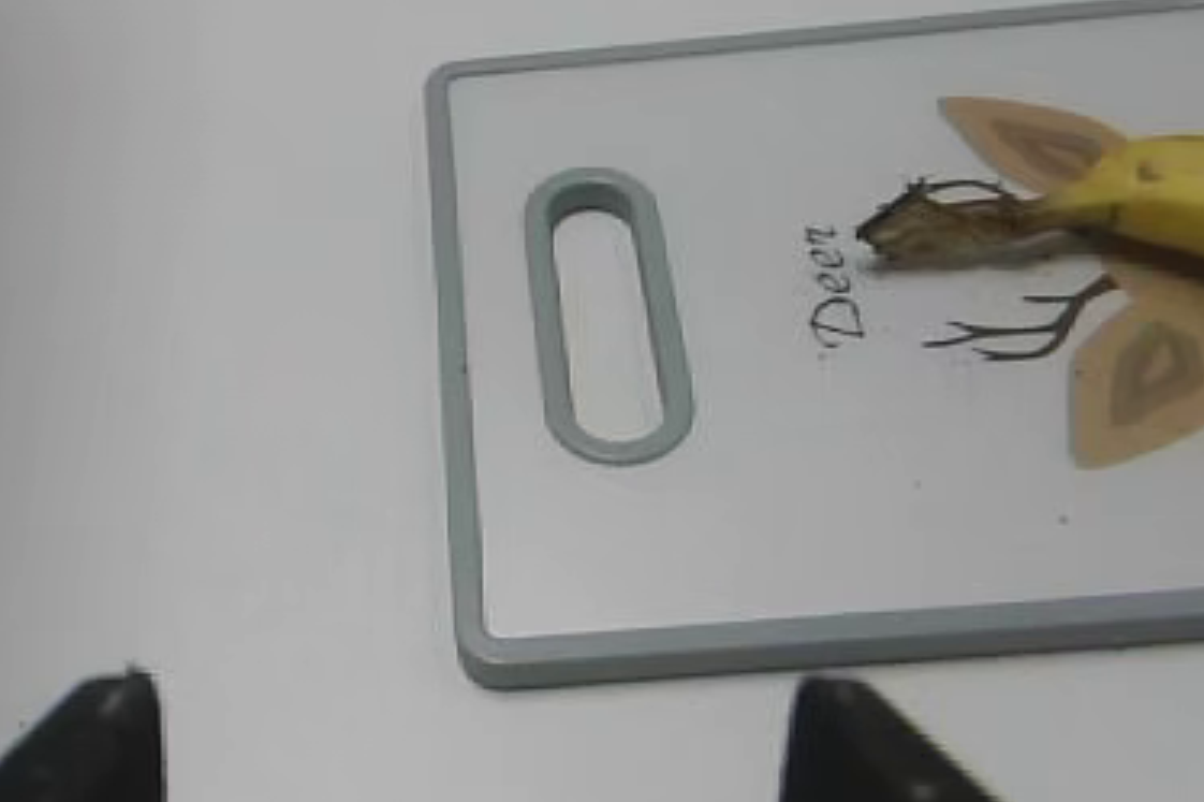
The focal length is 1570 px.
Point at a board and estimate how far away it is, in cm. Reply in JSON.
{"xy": [841, 487], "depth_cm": 40.4}
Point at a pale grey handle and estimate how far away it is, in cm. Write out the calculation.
Position in the image: (577, 191)
Edges: (536, 326), (676, 307)
Size in the image = sqrt((676 - 536)^2 + (326 - 307)^2) = 141 px
Real size ≈ 4.0 cm
Depth = focal length * real size / size in the image = 1570 * 4.0 / 141 = 44.5 cm
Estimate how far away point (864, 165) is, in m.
0.479
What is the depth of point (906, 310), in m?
0.440
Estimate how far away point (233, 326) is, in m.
0.461
